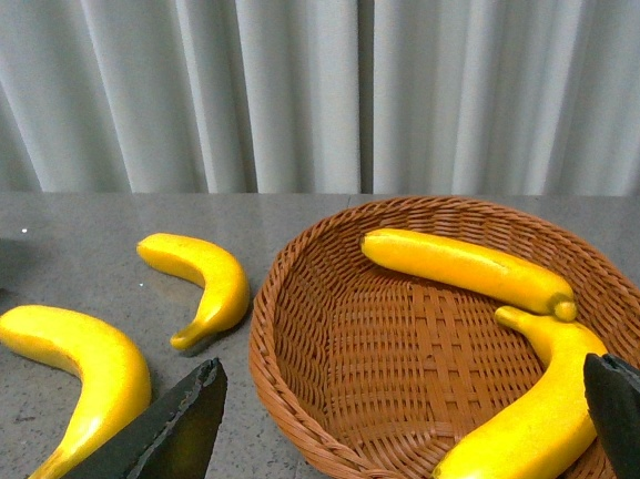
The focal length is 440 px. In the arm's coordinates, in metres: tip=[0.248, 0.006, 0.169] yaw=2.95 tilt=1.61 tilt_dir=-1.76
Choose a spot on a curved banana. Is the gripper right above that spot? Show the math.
Curved banana: at (70, 340)
Going straight down, the gripper lands: below the image
Error right in the image ≈ -0.212 m
Error up in the image ≈ 0.170 m
Image right, in the arm's axes = (cos(yaw), sin(yaw)) = (cos(2.95), sin(2.95)) = (-0.982, 0.190)
Image up, in the arm's axes = (-sin(yaw), cos(yaw)) = (-0.190, -0.982)
Move = error right · image right + error up · image up = -0.212 · (-0.982, 0.190) + 0.170 · (-0.190, -0.982) = (0.176, -0.207) m
Target = tip + move = (0.248, 0.006) + (0.176, -0.207) = (0.424, -0.201) m
Distance to move = √(0.176² + (-0.207)²) = 0.272 m
Lined up (within 0.02 m)? 0.272 ≥ 0.02, so no
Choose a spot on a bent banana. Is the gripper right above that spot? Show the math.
Bent banana: at (496, 274)
Going straight down, the gripper lands: below the image
Error right in the image ≈ 0.101 m
Error up in the image ≈ 0.239 m
Image right, in the arm's axes = (cos(yaw), sin(yaw)) = (cos(2.95), sin(2.95)) = (-0.982, 0.190)
Image up, in the arm's axes = (-sin(yaw), cos(yaw)) = (-0.190, -0.982)
Move = error right · image right + error up · image up = 0.101 · (-0.982, 0.190) + 0.239 · (-0.190, -0.982) = (-0.145, -0.216) m
Target = tip + move = (0.248, 0.006) + (-0.145, -0.216) = (0.103, -0.210) m
Distance to move = √((-0.145)² + (-0.216)²) = 0.260 m
Lined up (within 0.02 m)? 0.260 ≥ 0.02, so no
